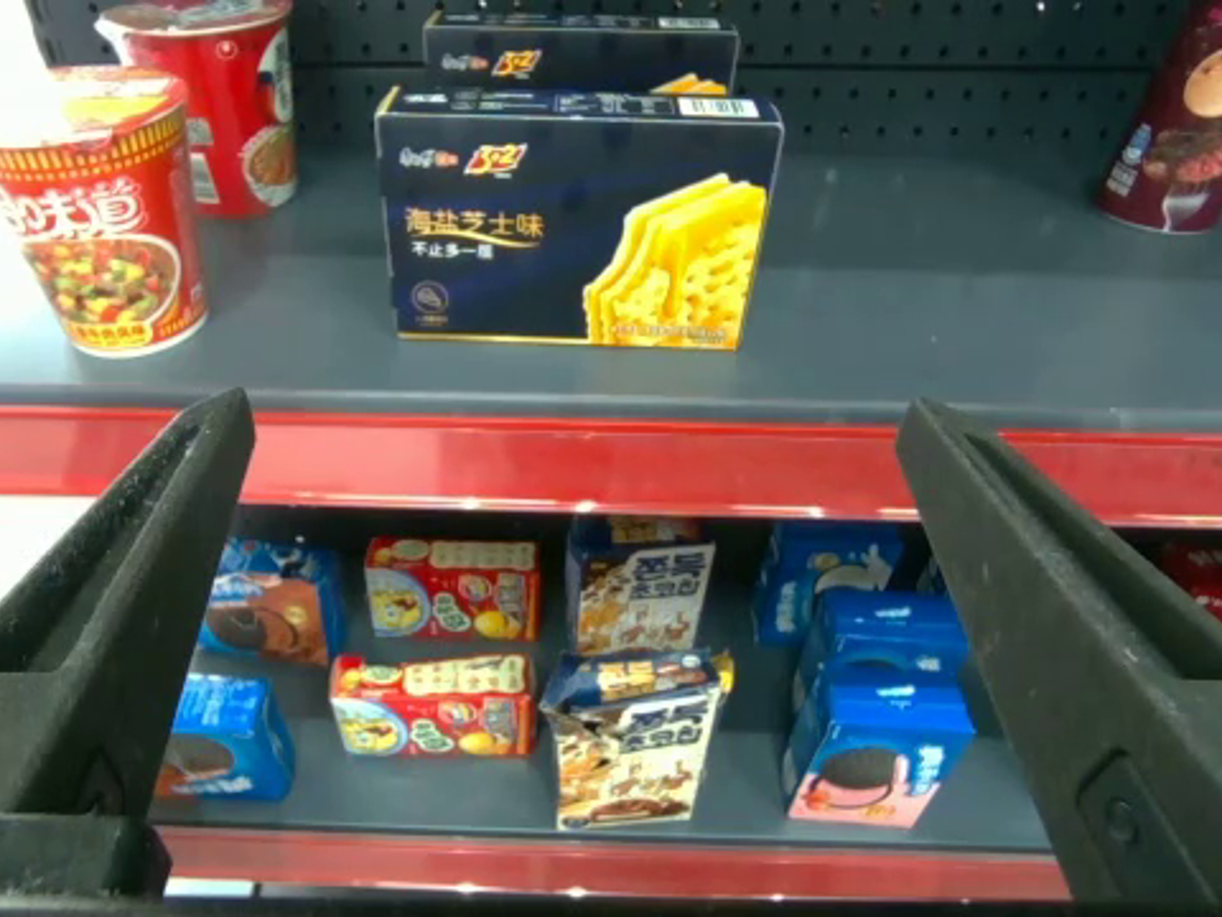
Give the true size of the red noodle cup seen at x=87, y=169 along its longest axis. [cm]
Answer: 11.7
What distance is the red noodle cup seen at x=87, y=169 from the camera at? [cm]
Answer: 31.4
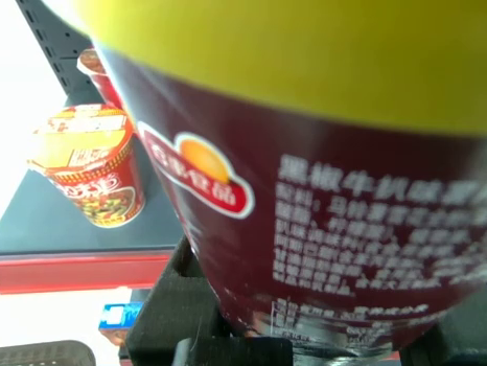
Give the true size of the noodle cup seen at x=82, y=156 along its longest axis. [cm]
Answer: 11.4
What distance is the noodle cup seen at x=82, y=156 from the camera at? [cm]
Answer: 29.0
